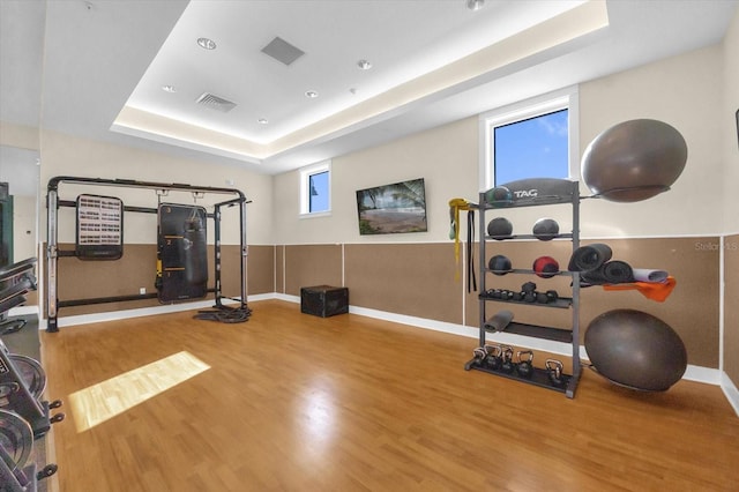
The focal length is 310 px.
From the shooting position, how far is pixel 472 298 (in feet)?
13.6

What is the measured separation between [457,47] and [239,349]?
425cm

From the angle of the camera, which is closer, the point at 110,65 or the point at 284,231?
the point at 110,65

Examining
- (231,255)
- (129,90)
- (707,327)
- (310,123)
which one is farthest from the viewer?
(231,255)

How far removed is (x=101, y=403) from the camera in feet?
7.77

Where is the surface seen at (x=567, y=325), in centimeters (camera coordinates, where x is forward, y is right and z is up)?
(342, 218, -87)

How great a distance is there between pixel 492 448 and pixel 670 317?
2355 mm

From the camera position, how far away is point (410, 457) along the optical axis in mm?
1740

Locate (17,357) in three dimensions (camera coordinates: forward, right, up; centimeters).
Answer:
(222, -251, -80)

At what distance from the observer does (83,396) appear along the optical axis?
2479mm

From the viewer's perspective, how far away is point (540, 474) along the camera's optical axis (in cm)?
162

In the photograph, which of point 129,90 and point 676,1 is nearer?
point 676,1

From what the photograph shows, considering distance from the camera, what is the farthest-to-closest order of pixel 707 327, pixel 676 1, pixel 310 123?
1. pixel 310 123
2. pixel 707 327
3. pixel 676 1

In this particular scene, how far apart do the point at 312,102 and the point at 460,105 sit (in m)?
2.26

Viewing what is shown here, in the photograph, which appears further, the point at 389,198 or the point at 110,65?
the point at 389,198

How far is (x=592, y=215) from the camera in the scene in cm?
327

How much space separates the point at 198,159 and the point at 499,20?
18.4ft

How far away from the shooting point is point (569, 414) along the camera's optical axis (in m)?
2.22

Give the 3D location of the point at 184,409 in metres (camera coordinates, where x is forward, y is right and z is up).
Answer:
(2.28, -1.37, -1.20)

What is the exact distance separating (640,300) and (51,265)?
23.3ft

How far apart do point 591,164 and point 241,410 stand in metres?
3.23

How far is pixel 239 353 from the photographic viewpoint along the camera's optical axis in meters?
3.49

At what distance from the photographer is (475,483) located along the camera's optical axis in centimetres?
155
